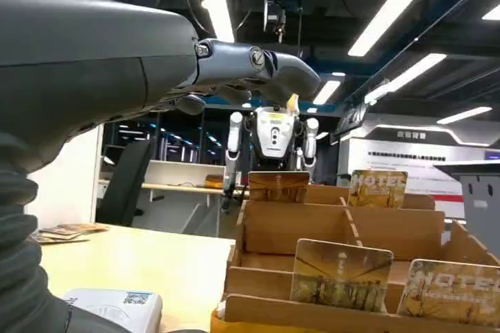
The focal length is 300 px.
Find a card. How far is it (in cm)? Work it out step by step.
Pixel: (341, 270)
Opposite edges: (294, 269), (387, 282)
Apparent size = sqrt((387 - 294)^2 + (282 - 269)^2) = 94 px
Physical size: about 5.1 cm
Depth = focal length * physical size / apparent size = 300 * 5.1 / 94 = 16.3 cm
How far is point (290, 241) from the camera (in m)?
0.280
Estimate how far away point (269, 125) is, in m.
2.175
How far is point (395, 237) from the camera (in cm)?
27.3
